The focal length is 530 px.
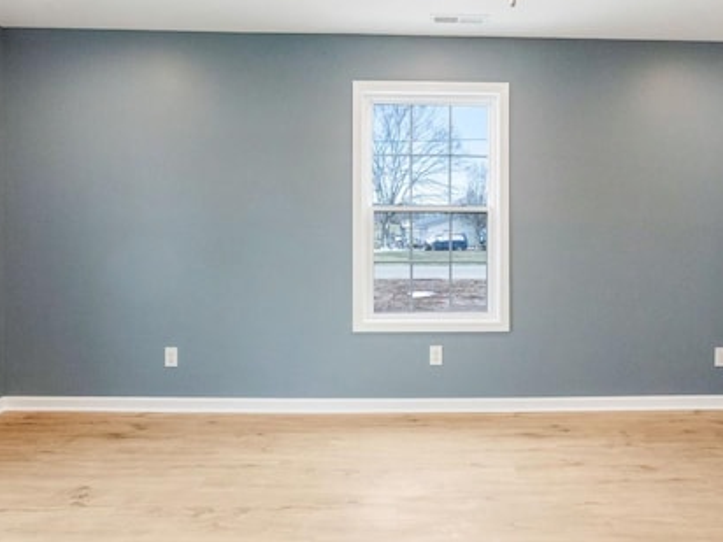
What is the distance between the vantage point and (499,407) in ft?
11.5

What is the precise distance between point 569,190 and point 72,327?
3361 millimetres

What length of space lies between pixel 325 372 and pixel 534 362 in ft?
4.51

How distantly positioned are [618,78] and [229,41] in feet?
8.49

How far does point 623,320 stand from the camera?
342 cm

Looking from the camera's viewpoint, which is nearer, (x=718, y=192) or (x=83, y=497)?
(x=83, y=497)

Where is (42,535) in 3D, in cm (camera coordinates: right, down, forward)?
(-123, 102, 231)

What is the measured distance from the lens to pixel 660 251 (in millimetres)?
3378

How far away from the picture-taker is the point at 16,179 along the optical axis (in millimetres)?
3659

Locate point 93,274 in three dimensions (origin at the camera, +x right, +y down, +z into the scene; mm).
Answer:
(-1709, 9, 3658)

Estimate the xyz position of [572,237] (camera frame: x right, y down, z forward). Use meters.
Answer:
(1.41, -0.22, 3.42)

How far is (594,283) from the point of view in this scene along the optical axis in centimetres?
342

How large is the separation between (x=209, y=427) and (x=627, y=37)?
3.62m

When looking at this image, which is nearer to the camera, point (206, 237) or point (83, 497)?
point (83, 497)

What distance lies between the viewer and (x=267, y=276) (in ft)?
11.7

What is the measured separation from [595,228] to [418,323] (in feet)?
4.39

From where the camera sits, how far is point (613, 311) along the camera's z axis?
11.2ft

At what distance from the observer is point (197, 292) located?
3612mm

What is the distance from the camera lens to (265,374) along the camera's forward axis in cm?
361

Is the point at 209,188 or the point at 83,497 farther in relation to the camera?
the point at 209,188

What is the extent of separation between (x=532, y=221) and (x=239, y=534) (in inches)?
95.1
